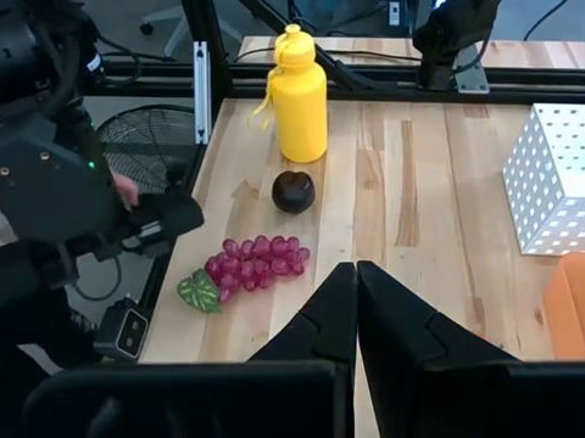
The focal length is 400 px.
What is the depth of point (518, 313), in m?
0.452
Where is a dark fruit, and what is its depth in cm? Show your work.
Location: (293, 186)
Opposite edges: (272, 192), (315, 192)
Size in the image = 315 - 272 = 43 px
Real size ≈ 5.5 cm
Depth = focal length × real size / size in the image = 400 × 5.5 / 43 = 51.2 cm
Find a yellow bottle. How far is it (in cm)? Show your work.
Location: (297, 77)
Opposite edges: (268, 94), (326, 92)
Size in the image = √((326 - 268)² + (94 - 92)²) = 58 px
Real size ≈ 7.3 cm
Depth = focal length × real size / size in the image = 400 × 7.3 / 58 = 50.3 cm
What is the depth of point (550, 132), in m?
0.503
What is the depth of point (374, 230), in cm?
52.3
